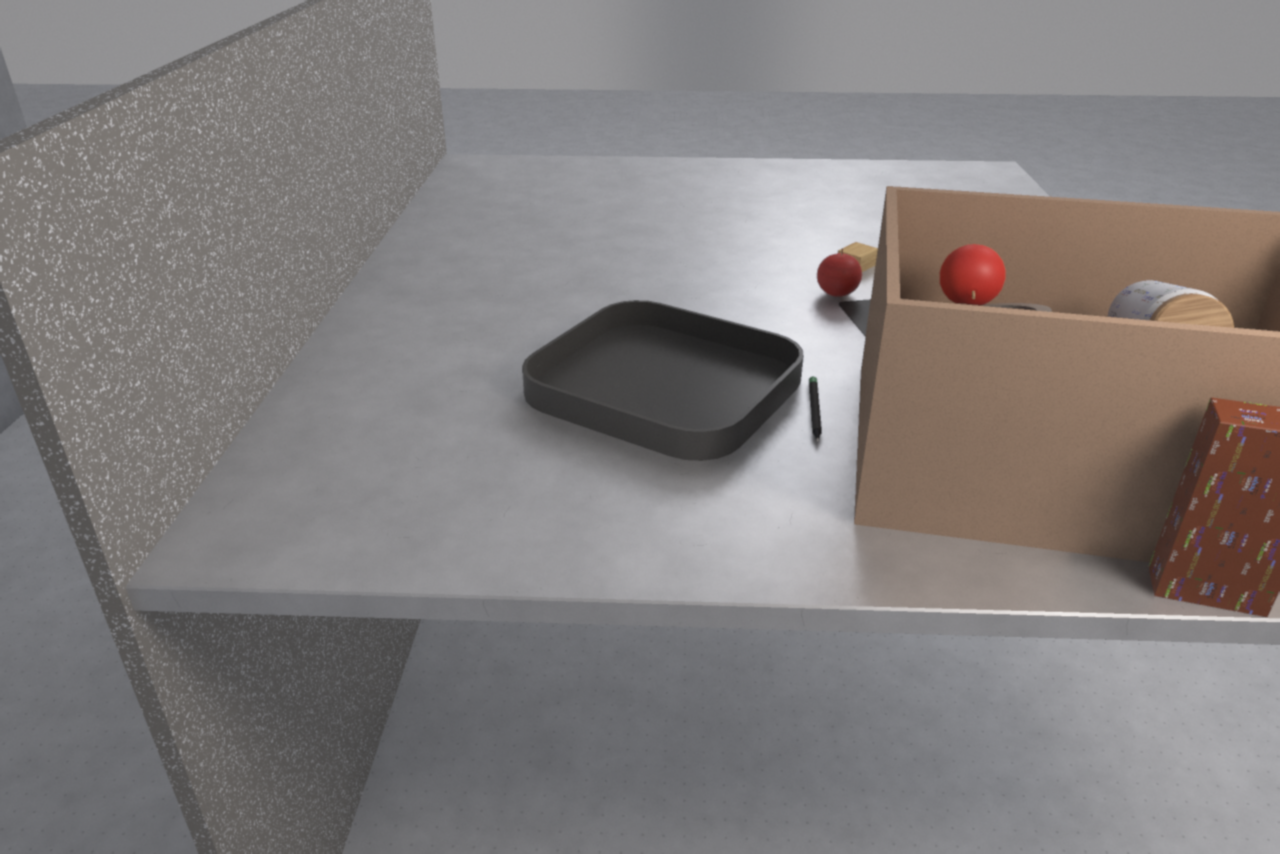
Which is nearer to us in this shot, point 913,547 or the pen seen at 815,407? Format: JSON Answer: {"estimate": "point 913,547"}
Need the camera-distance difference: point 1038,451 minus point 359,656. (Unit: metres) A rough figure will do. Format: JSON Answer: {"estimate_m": -0.62}
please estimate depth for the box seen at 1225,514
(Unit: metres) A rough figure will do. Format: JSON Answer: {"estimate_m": 0.74}
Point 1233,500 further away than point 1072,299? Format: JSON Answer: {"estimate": false}
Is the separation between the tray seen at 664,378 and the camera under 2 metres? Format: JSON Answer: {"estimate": true}
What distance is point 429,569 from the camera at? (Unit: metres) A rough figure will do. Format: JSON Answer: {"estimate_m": 0.82}
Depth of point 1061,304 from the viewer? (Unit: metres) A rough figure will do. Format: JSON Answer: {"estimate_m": 1.02}
